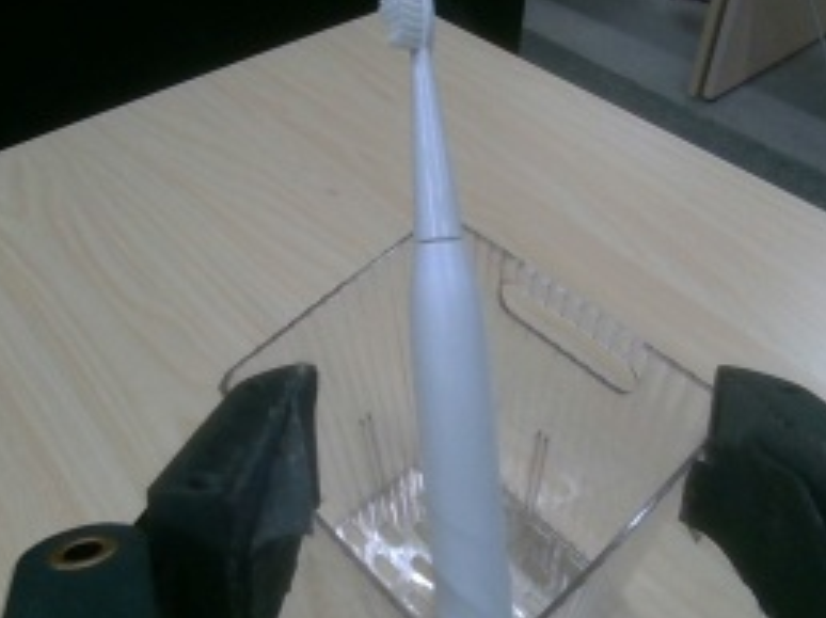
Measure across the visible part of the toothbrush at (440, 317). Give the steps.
True size ~ 2.0 cm
Endpoints: (414, 320), (481, 314)
Size in the image = sqrt((481 - 414)**2 + (320 - 314)**2) = 67 px
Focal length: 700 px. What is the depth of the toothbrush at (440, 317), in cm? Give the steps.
Depth = focal length * true size / size in the image = 700 * 2.0 / 67 = 20.9 cm
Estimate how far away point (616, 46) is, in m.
1.573
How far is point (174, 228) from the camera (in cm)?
40.2
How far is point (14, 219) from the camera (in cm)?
41.2
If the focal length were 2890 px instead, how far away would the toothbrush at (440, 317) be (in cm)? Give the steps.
Depth = focal length * true size / size in the image = 2890 * 2.0 / 67 = 86.3 cm
